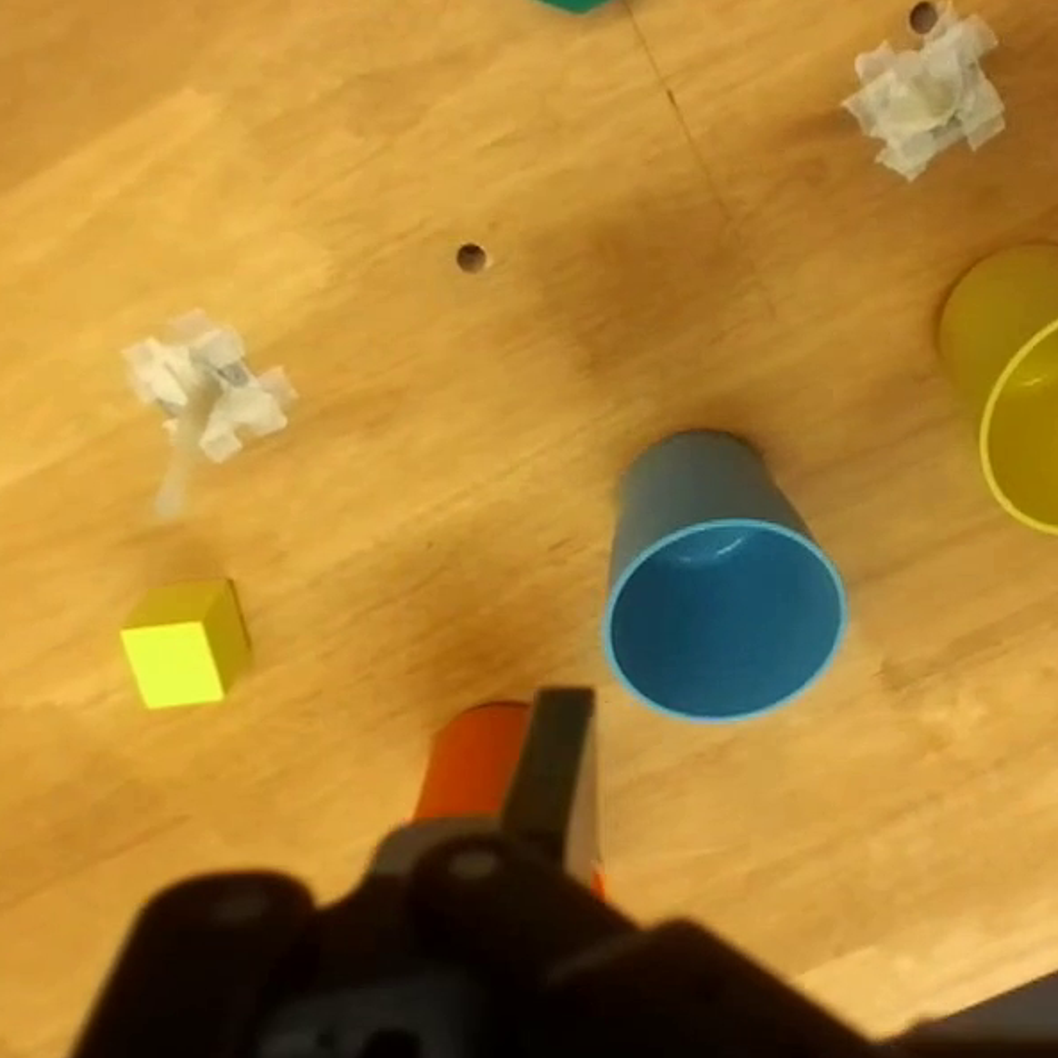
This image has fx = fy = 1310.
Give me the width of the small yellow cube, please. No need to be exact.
4 centimetres
